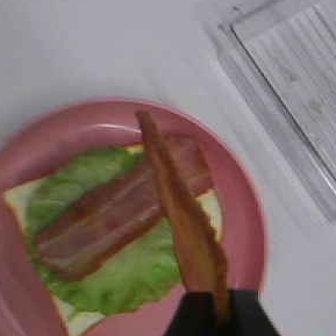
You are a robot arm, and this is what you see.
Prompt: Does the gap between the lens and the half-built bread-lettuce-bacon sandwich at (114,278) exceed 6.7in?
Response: Yes.

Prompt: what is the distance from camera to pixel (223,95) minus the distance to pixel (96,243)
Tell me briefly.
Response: Something like 3.6in.

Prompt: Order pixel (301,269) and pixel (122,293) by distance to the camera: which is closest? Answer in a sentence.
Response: Pixel (122,293) is closest.

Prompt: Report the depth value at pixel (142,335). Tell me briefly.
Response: Looks like 15.6in.

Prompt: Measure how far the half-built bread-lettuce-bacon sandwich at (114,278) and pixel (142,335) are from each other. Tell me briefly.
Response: About 2.0in, straight-line.

